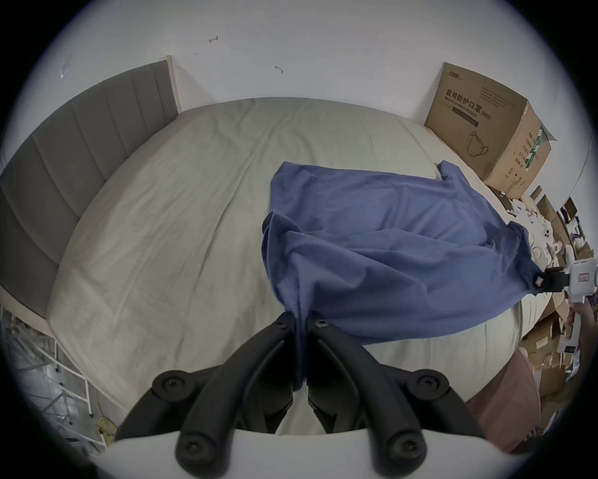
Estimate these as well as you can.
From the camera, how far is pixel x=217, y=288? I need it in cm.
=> Around 19.1 centimeters.
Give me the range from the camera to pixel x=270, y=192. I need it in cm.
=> Estimated at 28.3 centimeters.
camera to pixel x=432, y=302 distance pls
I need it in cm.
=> Estimated at 15.7 centimeters.
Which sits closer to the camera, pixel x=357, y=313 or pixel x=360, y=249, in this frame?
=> Pixel x=357, y=313 is in front.
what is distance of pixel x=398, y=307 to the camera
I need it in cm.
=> Maybe 14.9 centimeters.
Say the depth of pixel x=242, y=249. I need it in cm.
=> About 22.1 centimeters.
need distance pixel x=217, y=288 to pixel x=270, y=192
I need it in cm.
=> Straight line: 17.1 centimeters.
